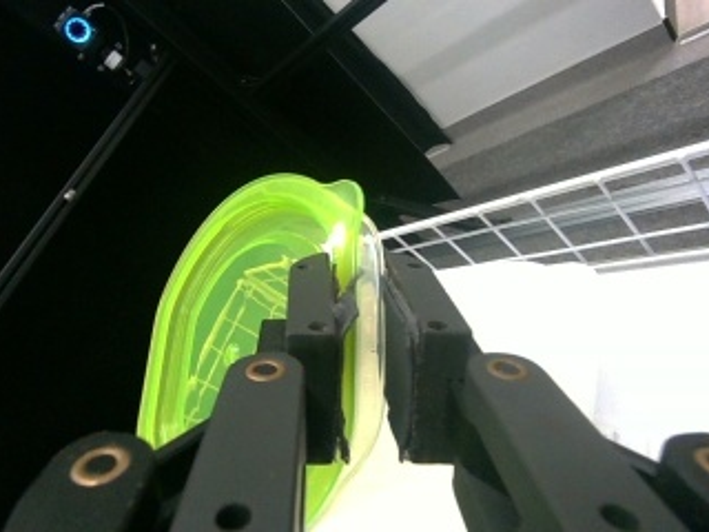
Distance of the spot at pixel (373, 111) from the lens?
154.4 centimetres.
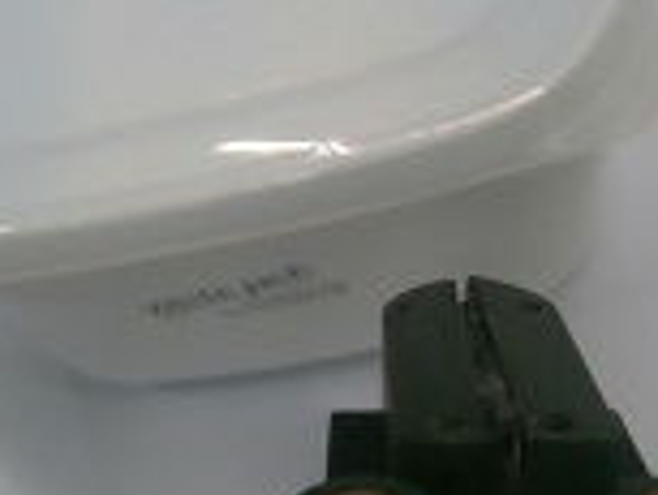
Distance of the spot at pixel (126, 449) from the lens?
17.1 centimetres.
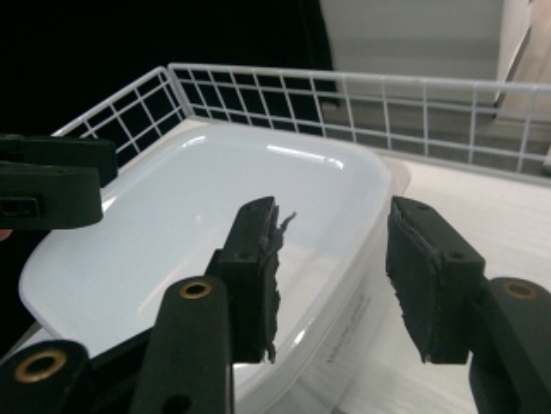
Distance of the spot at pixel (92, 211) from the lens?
15.5 centimetres.
